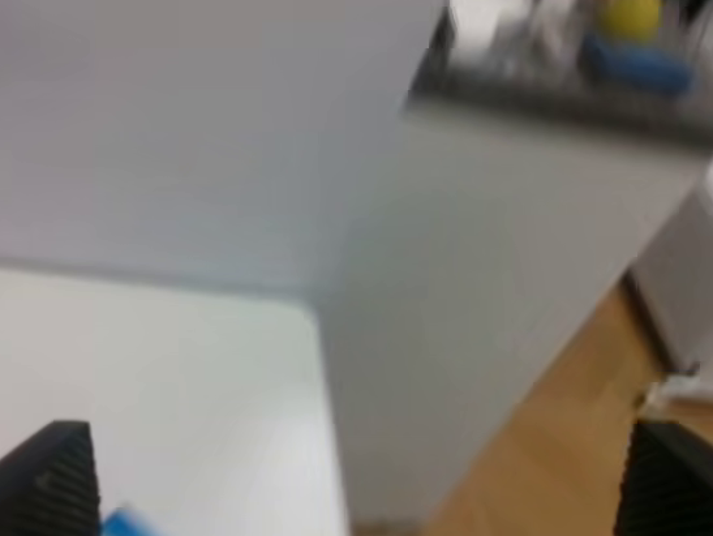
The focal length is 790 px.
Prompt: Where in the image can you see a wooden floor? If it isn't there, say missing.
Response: 515,485

